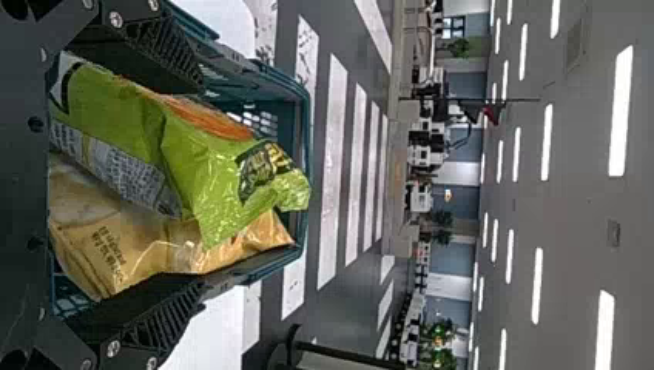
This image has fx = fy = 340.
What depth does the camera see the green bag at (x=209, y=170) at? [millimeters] Close to 161 millimeters.
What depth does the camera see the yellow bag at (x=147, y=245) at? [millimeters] Close to 211 millimeters.
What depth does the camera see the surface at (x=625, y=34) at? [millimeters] Close to 3340 millimeters.
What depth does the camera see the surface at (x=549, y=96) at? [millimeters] Close to 5502 millimeters.
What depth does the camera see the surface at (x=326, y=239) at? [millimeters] Close to 3318 millimeters.
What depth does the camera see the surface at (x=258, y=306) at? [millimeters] Close to 2134 millimeters.
